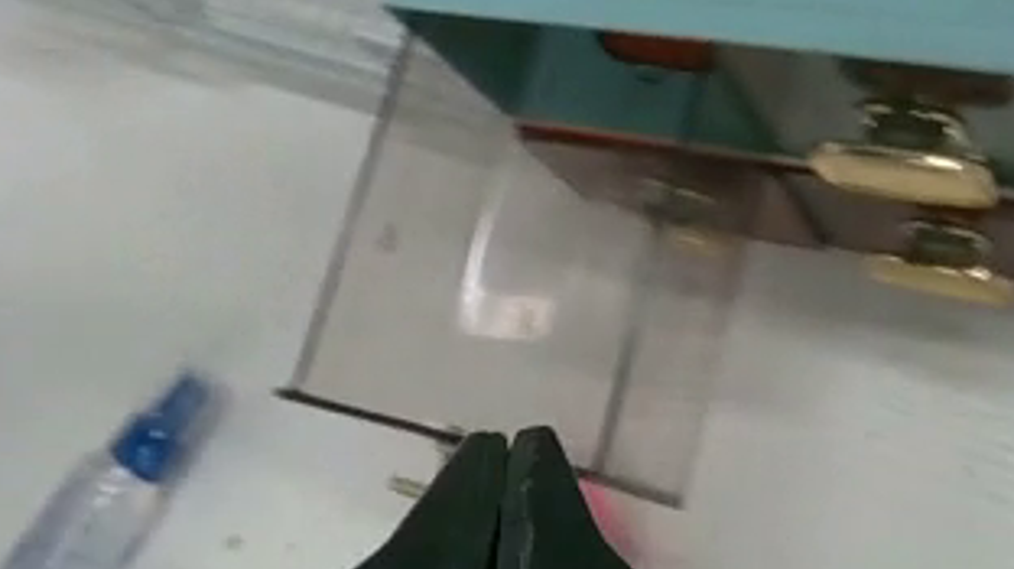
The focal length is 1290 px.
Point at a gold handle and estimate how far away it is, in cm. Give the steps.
Position in the image: (924, 160)
Opposite edges: (838, 143), (986, 164)
Size in pixels = sqrt((986 - 838)^2 + (164 - 143)^2) = 149 px
Actual size: about 3.2 cm
Depth = focal length * actual size / size in pixels = 1290 * 3.2 / 149 = 27.7 cm
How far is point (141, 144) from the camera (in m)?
0.53
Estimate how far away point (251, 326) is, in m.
0.48
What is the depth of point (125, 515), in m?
0.48
